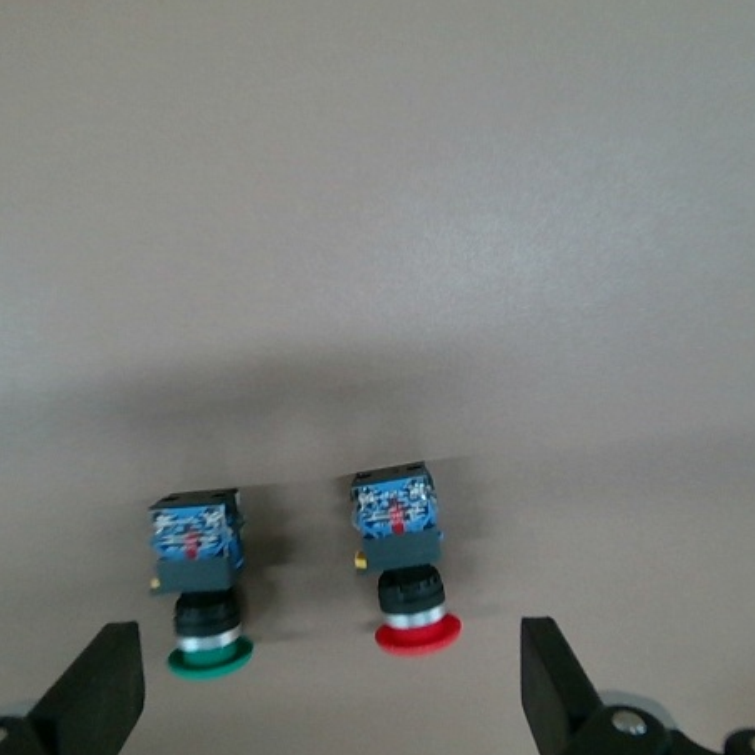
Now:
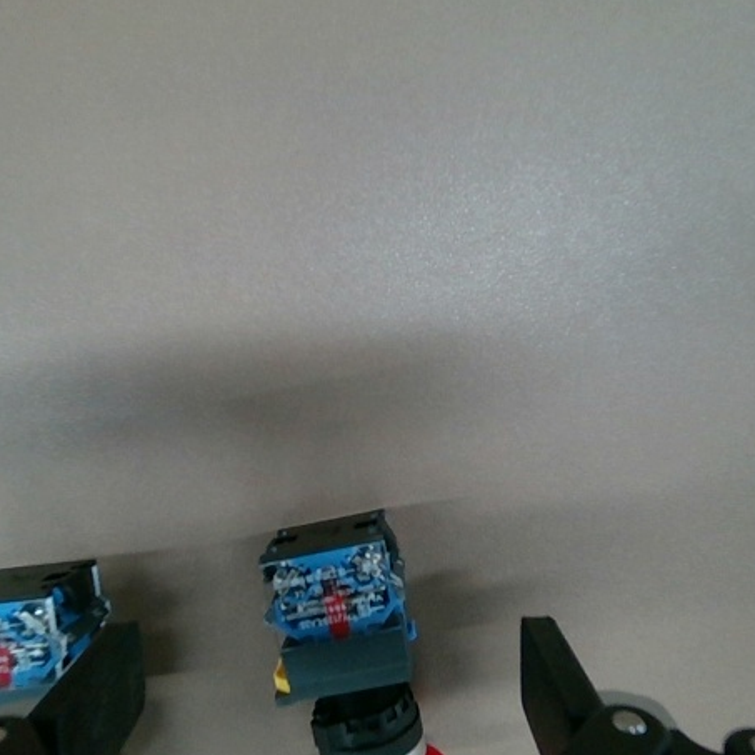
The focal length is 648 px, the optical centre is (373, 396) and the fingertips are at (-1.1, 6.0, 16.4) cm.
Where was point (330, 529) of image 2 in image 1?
[392, 470]
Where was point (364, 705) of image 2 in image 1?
[410, 576]
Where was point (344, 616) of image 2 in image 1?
[401, 520]
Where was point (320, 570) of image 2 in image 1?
[387, 492]
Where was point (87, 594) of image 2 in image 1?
[234, 509]
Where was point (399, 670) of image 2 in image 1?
[432, 556]
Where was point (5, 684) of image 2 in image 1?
[193, 556]
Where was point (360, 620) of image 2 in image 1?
[411, 523]
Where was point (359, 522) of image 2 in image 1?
[410, 467]
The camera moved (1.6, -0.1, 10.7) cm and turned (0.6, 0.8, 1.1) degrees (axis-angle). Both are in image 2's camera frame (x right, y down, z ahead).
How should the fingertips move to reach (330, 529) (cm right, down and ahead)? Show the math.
Same point in image 1: (392, 470)
Lens distortion: small
With the camera's turn undone = (392, 470) rotated by (-0.6, -0.8, -1.1) degrees = (384, 477)
Shift in x = 384 - 330 = 54 px
Pixels from centre = 384 - 373 = 11 px
Depth = (focal length × move right - pixels from centre × move ahead) / shift = (648 × 1.6 - 11 × 10.7) / 54 = (1036.8 - 117.7) / 54 = 919.1 / 54 = 17.0 cm
Right of the camera = (x - centre x) × depth / focal length = (330 - 373) × 17.0 / 648 = -1.1 cm
Down from the camera = (y - centre y) × depth / focal length = (529 - 396) × 17.0 / 648 = 3.5 cm
Offset = (right, down, depth) - fingertips = (-1.1, 3.5, 17.0) - (-1.1, 6.0, 16.4) = (0.0, -2.5, 0.6) cm
Is that point where the fingertips would close? no
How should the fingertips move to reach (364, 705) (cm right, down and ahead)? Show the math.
Same point in image 1: (410, 576)
Lens distortion: small
With the camera's turn undone = (410, 576) rotated by (-0.6, -0.8, -1.1) degrees = (405, 583)
Shift in y = 583 - 705 = -122 px
Pixels from centre = 583 - 396 = 187 px
Depth = (focal length × move down - pixels from centre × move ahead) / shift = (648 × (-0.1) - 187 × 10.7) / (-122) = (-64.8 - 2000.9) / (-122) = -2065.7 / (-122) = 16.9 cm
Right of the camera ≈ -0.3 cm
Down from the camera ≈ 8.2 cm
Offset = (right, down, depth) - fingertips = (-0.3, 8.2, 16.9) - (-1.1, 6.0, 16.4) = (0.8, 2.2, 0.5) cm
Is that point where the fingertips would close? no
